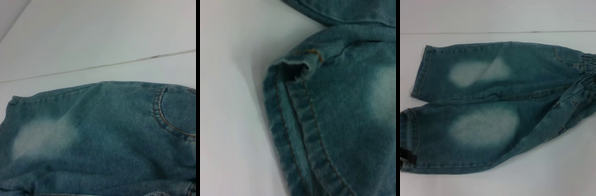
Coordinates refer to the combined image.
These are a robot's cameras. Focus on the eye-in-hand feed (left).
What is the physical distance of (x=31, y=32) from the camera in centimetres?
83.6

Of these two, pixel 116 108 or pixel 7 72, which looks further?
pixel 7 72

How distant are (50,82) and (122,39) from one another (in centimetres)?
18.8

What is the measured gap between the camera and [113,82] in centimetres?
40.5

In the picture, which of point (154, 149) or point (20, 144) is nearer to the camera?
point (154, 149)

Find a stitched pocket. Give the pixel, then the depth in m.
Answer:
(183,118), 0.296 m

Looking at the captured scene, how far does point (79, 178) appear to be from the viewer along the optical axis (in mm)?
334

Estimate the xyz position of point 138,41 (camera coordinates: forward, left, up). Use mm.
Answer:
(462, -75, 105)

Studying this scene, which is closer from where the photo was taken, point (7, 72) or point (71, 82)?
point (71, 82)

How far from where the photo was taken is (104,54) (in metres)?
0.500

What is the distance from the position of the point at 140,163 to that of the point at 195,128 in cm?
7.5

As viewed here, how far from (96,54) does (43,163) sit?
249 millimetres

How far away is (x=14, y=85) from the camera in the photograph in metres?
0.660

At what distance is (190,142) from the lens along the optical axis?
0.283m

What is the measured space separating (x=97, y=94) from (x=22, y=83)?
30.7 centimetres

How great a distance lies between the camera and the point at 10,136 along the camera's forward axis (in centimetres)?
50.5

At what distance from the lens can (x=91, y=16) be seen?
644 millimetres

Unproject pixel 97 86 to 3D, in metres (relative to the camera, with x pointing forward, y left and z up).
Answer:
(0.414, 0.001, 0.020)
